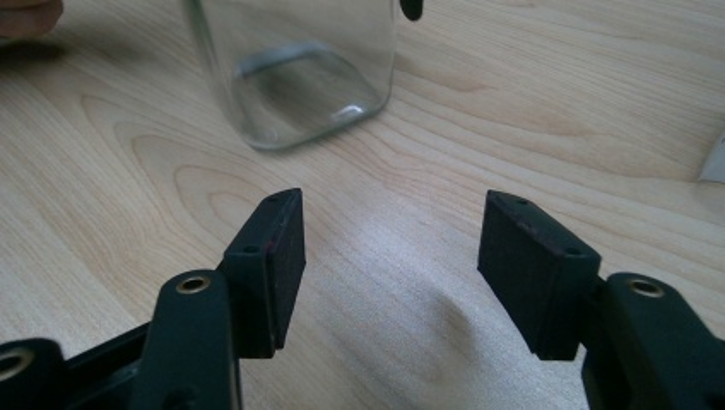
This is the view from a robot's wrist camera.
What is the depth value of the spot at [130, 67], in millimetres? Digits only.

192

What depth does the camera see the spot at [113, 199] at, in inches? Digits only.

5.6

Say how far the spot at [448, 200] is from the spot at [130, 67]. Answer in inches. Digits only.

6.9

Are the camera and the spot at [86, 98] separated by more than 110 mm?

Yep.

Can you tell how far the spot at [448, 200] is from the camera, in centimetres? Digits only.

14.2

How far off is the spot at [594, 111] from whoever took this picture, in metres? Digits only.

0.174

